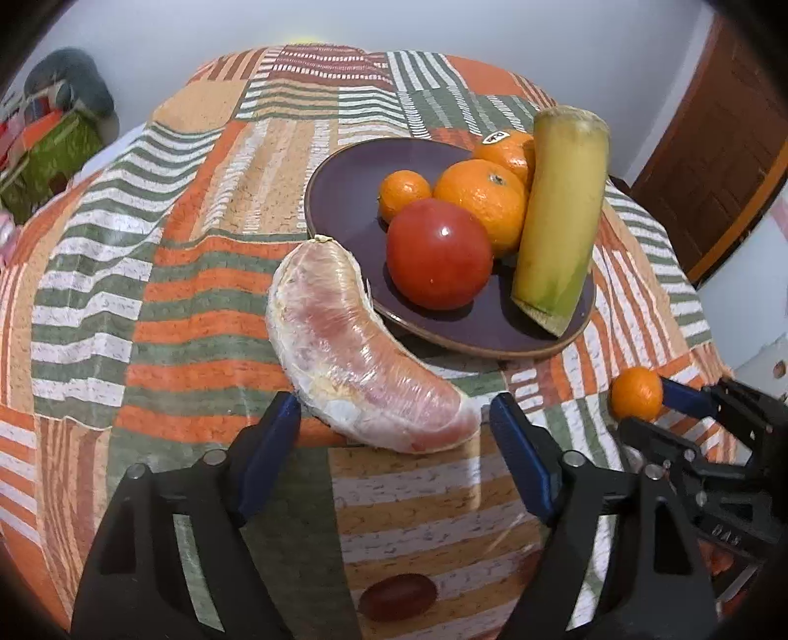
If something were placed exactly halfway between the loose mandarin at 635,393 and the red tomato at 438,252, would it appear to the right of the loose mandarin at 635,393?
No
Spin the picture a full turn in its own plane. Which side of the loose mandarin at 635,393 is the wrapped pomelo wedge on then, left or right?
Left
